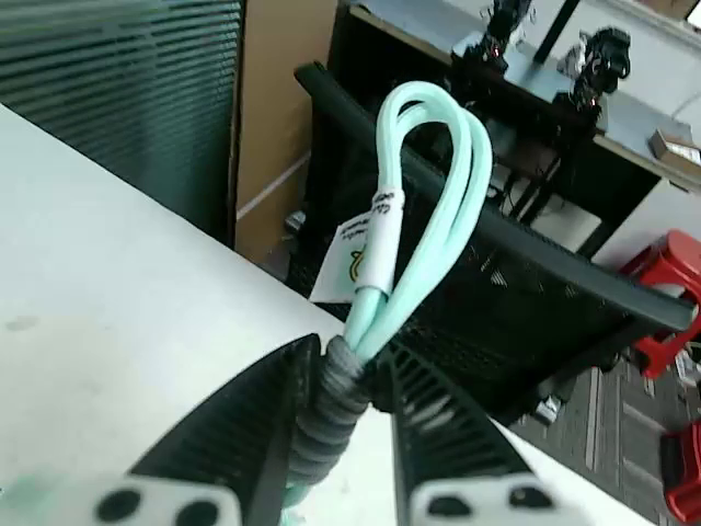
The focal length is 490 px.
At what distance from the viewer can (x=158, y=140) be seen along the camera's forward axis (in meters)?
1.10

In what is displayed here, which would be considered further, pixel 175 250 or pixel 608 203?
pixel 608 203

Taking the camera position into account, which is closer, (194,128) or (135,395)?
(135,395)

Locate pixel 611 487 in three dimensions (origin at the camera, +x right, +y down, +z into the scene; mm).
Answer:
(846, 753, 1665)

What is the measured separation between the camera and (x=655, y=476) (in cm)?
176.5

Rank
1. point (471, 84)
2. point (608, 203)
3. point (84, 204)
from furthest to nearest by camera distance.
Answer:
point (608, 203), point (471, 84), point (84, 204)

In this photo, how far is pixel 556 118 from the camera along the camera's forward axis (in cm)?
113.1

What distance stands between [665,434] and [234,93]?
1983 mm

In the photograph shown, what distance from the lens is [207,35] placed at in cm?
104.9

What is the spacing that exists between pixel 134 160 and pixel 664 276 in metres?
1.93

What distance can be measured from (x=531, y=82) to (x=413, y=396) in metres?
1.23

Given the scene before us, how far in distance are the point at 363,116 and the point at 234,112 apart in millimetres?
751

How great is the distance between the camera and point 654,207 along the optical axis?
212.5 centimetres

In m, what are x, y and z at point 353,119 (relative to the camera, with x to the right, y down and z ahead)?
(-0.007, -0.150, 0.518)

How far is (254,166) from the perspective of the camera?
136.1cm

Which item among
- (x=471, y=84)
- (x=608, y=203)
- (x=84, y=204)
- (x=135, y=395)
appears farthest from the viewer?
(x=608, y=203)

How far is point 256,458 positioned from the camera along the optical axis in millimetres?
87

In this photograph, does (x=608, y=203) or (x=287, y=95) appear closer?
(x=287, y=95)

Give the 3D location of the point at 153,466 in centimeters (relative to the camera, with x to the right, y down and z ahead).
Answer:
(-3.5, 3.5, 8.5)

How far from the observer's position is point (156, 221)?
0.59 m

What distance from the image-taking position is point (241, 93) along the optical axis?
3.702ft

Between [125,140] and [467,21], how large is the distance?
3.847 feet

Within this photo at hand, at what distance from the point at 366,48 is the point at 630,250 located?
1.58 m
